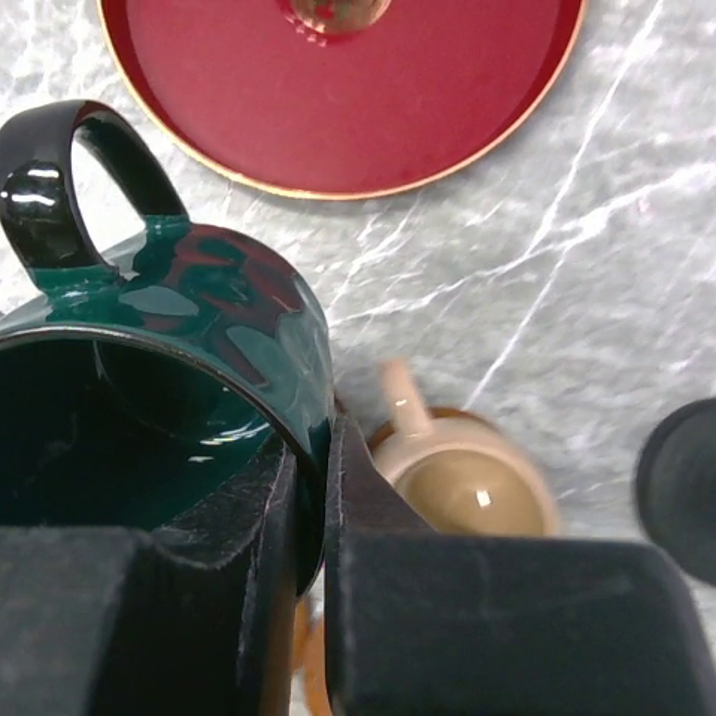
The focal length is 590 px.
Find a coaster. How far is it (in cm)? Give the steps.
Pixel: (303, 97)
Edge pixels: (137, 99), (540, 99)
Apparent span = 540 − 137 = 403 px
True span ≈ 24.2 cm
Depth = focal length × true span ÷ apparent span = 590 × 24.2 ÷ 403 = 35.4 cm
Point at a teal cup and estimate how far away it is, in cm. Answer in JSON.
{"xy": [108, 403], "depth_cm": 17.7}
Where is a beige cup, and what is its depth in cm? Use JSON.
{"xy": [469, 481], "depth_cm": 31.9}
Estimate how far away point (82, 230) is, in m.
0.109
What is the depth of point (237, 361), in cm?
11.1
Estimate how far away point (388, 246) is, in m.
0.371
